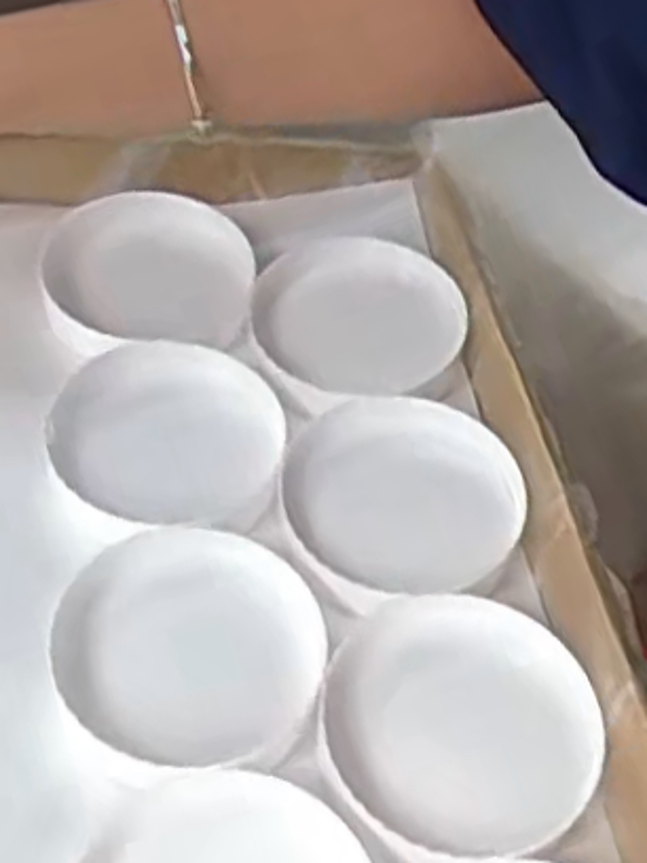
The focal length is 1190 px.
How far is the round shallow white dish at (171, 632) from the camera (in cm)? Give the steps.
Opposite edges: (50, 646), (327, 646)
Real span ≈ 7.9 cm
Span in pixels = 327 − 50 = 277 px
Depth = focal length × real span ÷ span in pixels = 1190 × 7.9 ÷ 277 = 33.9 cm
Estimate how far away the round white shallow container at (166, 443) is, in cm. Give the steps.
Opposite edges: (47, 432), (286, 432)
Real span ≈ 7.8 cm
Span in pixels = 286 − 47 = 239 px
Depth = focal length × real span ÷ span in pixels = 1190 × 7.8 ÷ 239 = 38.8 cm
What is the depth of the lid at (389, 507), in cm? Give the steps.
Opposite edges: (282, 494), (527, 494)
Real span ≈ 7.9 cm
Span in pixels = 527 − 282 = 245 px
Depth = focal length × real span ÷ span in pixels = 1190 × 7.9 ÷ 245 = 38.4 cm
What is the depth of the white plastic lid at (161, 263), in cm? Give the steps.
Opposite edges: (40, 274), (256, 274)
Real span ≈ 8.1 cm
Span in pixels = 256 − 40 = 216 px
Depth = focal length × real span ÷ span in pixels = 1190 × 8.1 ÷ 216 = 44.6 cm
